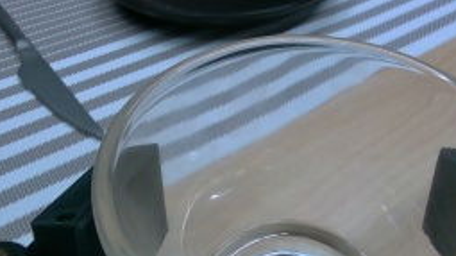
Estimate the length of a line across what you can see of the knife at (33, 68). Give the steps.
Physical size ≈ 2.1 cm
Edge pixels: (20, 79), (44, 60)
Size in pixels = √((44 − 20)² + (79 − 60)²) = 31 px
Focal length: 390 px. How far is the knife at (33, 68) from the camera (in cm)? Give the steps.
Depth = focal length × physical size / size in pixels = 390 × 2.1 / 31 = 26.4 cm
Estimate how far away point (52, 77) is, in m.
0.261
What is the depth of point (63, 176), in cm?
20.6
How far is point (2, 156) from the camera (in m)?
0.215
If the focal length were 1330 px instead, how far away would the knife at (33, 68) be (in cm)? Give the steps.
Depth = focal length × physical size / size in pixels = 1330 × 2.1 / 31 = 90.1 cm
